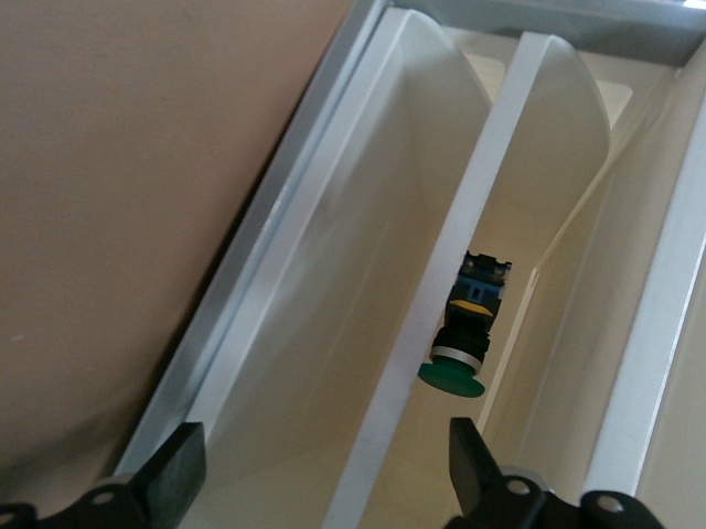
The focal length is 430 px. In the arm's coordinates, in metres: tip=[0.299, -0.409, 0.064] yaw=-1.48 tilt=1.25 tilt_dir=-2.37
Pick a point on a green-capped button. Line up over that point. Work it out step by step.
Green-capped button: at (455, 368)
Spot straight below the gripper: (240, 383)
Gap right in the picture ~ 0.072 m
Gap up in the picture ~ -0.050 m (measured in the arm's xy plane; from this camera angle, the point appears above the landing spot)
Picture right, in the arm's axes = (cos(yaw), sin(yaw)) = (cos(-1.48), sin(-1.48)) = (0.091, -0.996)
Picture up, in the arm's axes = (-sin(yaw), cos(yaw)) = (0.996, 0.091)
Move = gap right * picture right + gap up * picture up = 0.072 * (0.091, -0.996) + (-0.050) * (0.996, 0.091) = (-0.043, -0.076) m
Target = tip + move = (0.299, -0.409) + (-0.043, -0.076) = (0.256, -0.485) m
Distance to move = sqrt((-0.043)**2 + (-0.076)**2) = 0.087 m
Already lined up (within 0.02 m)? 0.087 >= 0.02, so no
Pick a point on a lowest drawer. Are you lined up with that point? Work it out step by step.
Lowest drawer: at (363, 220)
Spot straight below the gripper: (240, 383)
Gap right in the picture ~ 0.115 m
Gap up in the picture ~ -0.012 m (measured in the arm's xy plane; from this camera angle, the point appears above the landing spot)
Picture right, in the arm's axes = (cos(yaw), sin(yaw)) = (cos(-1.48), sin(-1.48)) = (0.091, -0.996)
Picture up, in the arm's axes = (-sin(yaw), cos(yaw)) = (0.996, 0.091)
Move = gap right * picture right + gap up * picture up = 0.115 * (0.091, -0.996) + (-0.012) * (0.996, 0.091) = (-0.001, -0.116) m
Target = tip + move = (0.299, -0.409) + (-0.001, -0.116) = (0.298, -0.525) m
Distance to move = sqrt((-0.001)**2 + (-0.116)**2) = 0.116 m
Lined up (within 0.02 m)? 0.116 >= 0.02, so no
